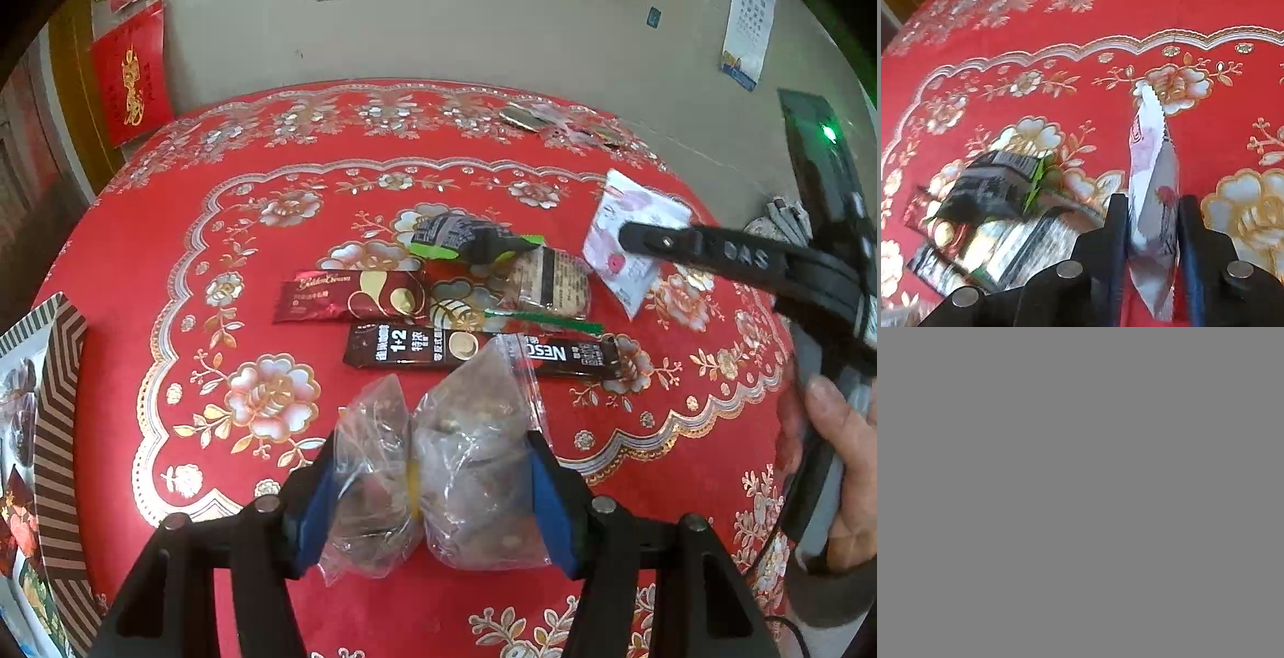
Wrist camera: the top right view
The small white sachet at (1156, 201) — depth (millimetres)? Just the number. 100
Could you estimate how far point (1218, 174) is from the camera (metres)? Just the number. 0.162
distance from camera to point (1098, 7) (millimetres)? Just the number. 280
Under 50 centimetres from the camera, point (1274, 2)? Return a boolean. True
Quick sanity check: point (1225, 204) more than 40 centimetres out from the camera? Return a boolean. False
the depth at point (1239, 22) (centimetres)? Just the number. 20.6
